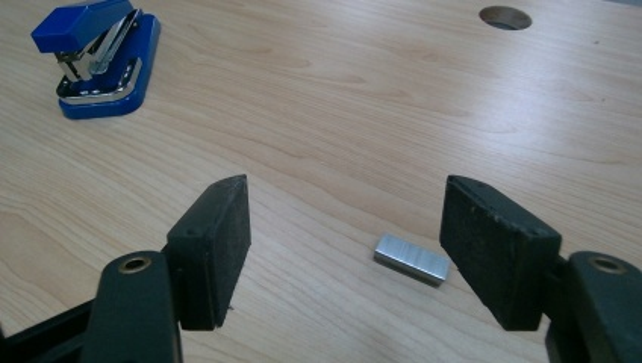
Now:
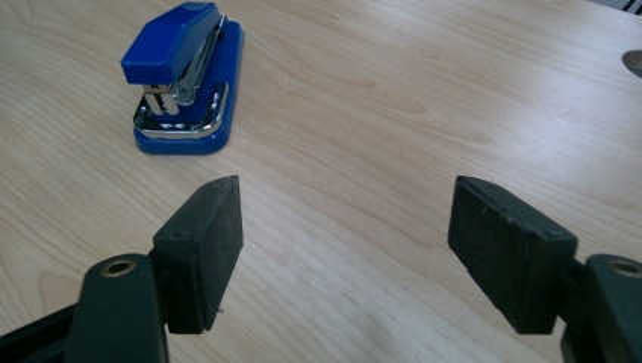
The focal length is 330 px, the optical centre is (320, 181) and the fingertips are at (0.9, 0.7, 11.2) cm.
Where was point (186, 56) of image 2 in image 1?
[94, 33]
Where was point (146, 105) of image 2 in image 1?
[66, 79]
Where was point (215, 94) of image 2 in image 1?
[128, 66]
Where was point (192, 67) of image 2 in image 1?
[104, 45]
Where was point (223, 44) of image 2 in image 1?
[138, 32]
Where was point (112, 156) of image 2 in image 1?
[41, 124]
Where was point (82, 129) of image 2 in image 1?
[15, 108]
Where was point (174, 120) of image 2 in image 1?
[91, 87]
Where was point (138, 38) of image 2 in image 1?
[47, 18]
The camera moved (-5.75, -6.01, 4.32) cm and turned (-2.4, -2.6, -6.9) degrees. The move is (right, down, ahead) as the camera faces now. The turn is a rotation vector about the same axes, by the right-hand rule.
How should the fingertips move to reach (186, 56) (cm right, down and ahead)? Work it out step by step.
Same point in image 1: (94, 33)
Lens distortion: small
Corrected for the turn = (94, 33) rotated by (2.4, 2.6, 6.9) degrees = (131, -5)
Parallax in y = -5 - 56 = -61 px
Pixels from centre = -5 - 181 = -186 px
Depth = (focal length · move down - pixels from centre · move ahead) / parallax = (330 · (-6.01) - (-186) · 4.32) / (-61) = (-1983.3 - (-803.52)) / (-61) = -1179.78 / (-61) = 19.3 cm
Right of the camera = (x - centre x) · depth / focal length = (186 - 320) · 19.3 / 330 = -7.8 cm
Down from the camera = (y - centre y) · depth / focal length = (56 - 181) · 19.3 / 330 = -7.3 cm
From the fingertips = (right, down, depth) - fingertips = (-7.8, -7.3, 19.3) - (0.9, 0.7, 11.2) = (-8.7, -8.0, 8.1) cm
If I closed now, would that point be between the fingertips? no
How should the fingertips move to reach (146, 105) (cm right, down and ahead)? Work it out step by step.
Same point in image 1: (66, 79)
Lens distortion: small
Corrected for the turn = (66, 79) rotated by (2.4, 2.6, 6.9) degrees = (100, 39)
Parallax in y = 39 - 105 = -66 px
Pixels from centre = 39 - 181 = -142 px
Depth = (focal length · move down - pixels from centre · move ahead) / parallax = (330 · (-6.01) - (-142) · 4.32) / (-66) = (-1983.3 - (-613.44)) / (-66) = -1369.86 / (-66) = 20.8 cm
Right of the camera = (x - centre x) · depth / focal length = (146 - 320) · 20.8 / 330 = -11.0 cm
Down from the camera = (y - centre y) · depth / focal length = (105 - 181) · 20.8 / 330 = -4.8 cm
From the fingertips = (right, down, depth) - fingertips = (-11.0, -4.8, 20.8) - (0.9, 0.7, 11.2) = (-11.9, -5.5, 9.6) cm
If I closed now, would that point be between the fingertips? no
